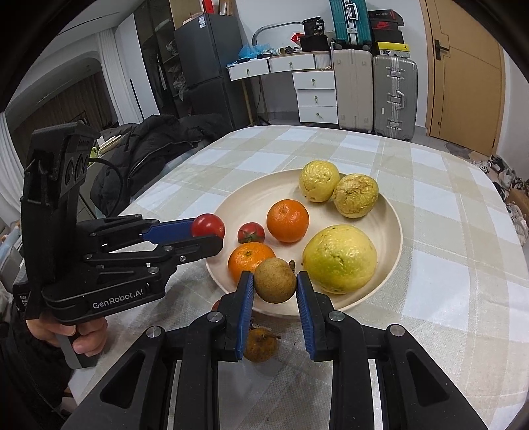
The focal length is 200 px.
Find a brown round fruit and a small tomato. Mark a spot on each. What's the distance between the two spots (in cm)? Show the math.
Brown round fruit: pixel (274, 280), depth: about 11.4 cm
Small tomato: pixel (251, 232), depth: about 19.7 cm
Offset across the image: about 3.4 cm
Depth offset = 19.7 - 11.4 = 8.3 cm
Straight-line distance = sqrt(offset across the image^2 + depth offset^2) = sqrt(3.4^2 + 8.3^2) = 9.0 cm
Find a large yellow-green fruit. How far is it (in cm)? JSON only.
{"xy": [339, 260], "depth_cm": 13.9}
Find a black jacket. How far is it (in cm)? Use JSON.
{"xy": [159, 146], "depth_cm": 64.2}
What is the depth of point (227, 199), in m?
0.248
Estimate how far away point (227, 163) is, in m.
0.410
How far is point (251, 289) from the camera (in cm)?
10.7
